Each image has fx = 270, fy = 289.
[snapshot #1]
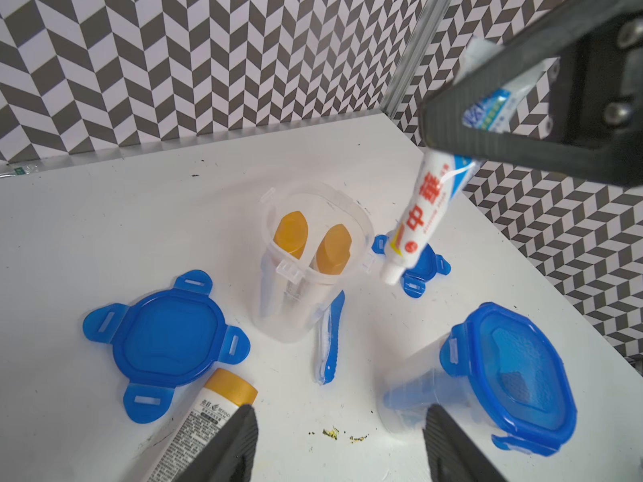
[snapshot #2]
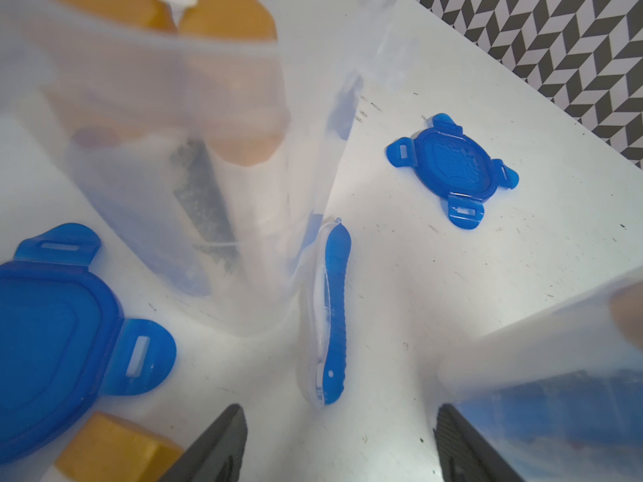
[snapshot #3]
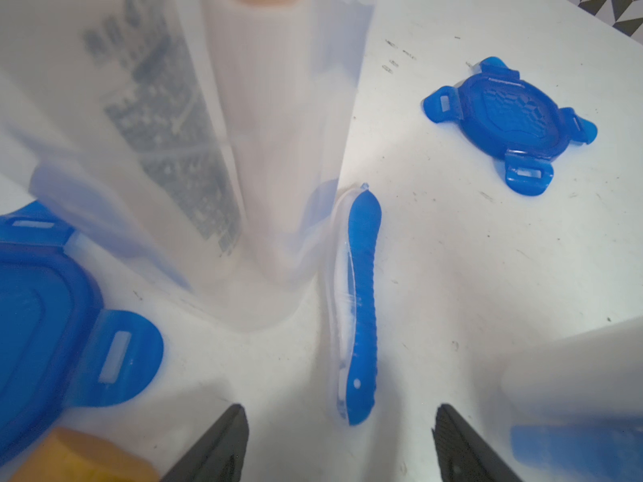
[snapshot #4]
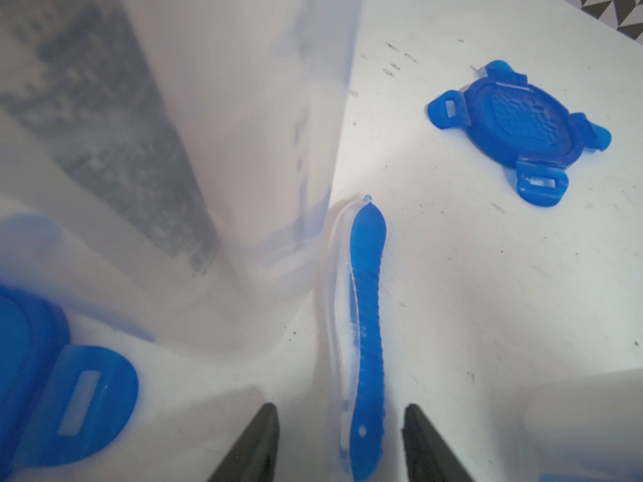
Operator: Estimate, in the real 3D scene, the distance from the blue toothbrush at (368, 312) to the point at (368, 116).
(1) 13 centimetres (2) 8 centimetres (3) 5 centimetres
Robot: (1) 13 centimetres
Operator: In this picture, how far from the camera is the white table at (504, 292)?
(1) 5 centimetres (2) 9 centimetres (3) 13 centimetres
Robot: (3) 13 centimetres
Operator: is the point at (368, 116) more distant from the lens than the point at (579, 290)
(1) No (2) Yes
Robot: (2) Yes
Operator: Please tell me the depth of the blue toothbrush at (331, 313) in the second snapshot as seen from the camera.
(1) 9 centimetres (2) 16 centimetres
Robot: (2) 16 centimetres
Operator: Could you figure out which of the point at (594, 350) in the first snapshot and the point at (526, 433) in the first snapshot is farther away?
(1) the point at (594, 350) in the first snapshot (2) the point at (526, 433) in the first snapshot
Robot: (1) the point at (594, 350) in the first snapshot
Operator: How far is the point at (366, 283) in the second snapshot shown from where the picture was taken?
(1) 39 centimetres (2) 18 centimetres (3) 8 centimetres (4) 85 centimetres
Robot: (2) 18 centimetres
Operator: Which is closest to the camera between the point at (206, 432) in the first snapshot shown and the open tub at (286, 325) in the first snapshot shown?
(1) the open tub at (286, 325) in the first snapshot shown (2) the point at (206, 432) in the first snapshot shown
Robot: (2) the point at (206, 432) in the first snapshot shown
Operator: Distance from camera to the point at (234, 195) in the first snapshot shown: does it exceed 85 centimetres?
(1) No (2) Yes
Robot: (1) No
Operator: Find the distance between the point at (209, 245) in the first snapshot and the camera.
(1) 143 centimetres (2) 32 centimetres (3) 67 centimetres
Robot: (2) 32 centimetres
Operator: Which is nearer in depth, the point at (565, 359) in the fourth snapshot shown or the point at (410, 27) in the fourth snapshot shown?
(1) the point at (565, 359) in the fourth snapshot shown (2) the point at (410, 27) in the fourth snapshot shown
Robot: (1) the point at (565, 359) in the fourth snapshot shown
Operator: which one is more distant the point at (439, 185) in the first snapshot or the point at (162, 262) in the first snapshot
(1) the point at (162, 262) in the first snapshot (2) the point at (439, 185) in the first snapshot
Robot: (1) the point at (162, 262) in the first snapshot
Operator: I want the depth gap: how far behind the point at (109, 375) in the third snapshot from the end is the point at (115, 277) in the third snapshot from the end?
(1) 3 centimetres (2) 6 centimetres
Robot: (1) 3 centimetres
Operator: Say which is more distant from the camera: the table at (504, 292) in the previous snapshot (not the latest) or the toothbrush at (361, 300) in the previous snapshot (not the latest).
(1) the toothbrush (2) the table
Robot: (2) the table
